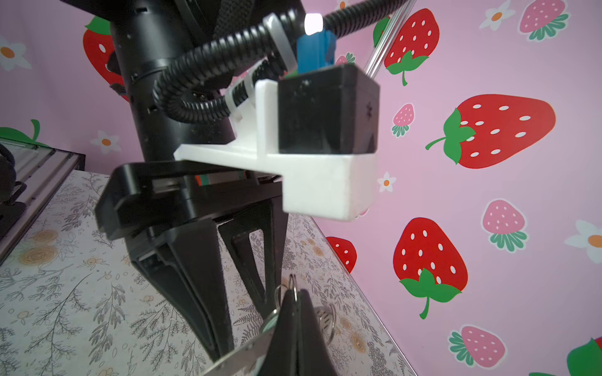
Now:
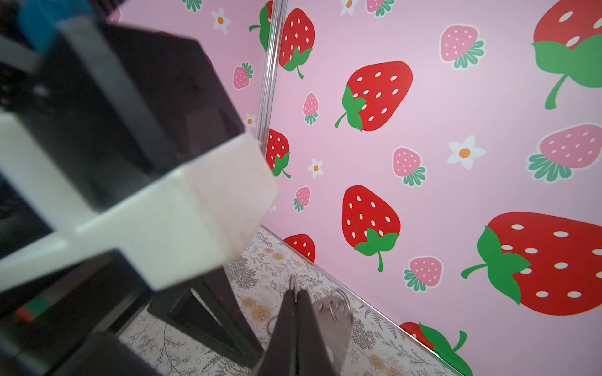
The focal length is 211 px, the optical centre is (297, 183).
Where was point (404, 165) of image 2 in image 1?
[499, 221]
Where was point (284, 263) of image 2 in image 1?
[322, 260]
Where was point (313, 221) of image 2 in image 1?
[363, 233]
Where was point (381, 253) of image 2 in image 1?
[430, 300]
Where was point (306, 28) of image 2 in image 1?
[429, 33]
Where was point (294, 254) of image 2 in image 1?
[334, 256]
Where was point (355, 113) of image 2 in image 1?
[455, 142]
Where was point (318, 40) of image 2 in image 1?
[439, 49]
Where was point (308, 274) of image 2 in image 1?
[342, 282]
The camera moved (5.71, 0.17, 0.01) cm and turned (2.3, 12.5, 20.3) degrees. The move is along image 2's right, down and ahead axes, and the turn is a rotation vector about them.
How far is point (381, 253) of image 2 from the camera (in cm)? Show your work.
Match in image 1: (430, 300)
Lens distortion: small, but non-square pixels can throw off triangulation
Depth: about 56.6 cm
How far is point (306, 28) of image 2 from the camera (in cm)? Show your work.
Match in image 1: (429, 33)
Lens distortion: small, but non-square pixels can throw off triangulation
Depth: about 71.2 cm
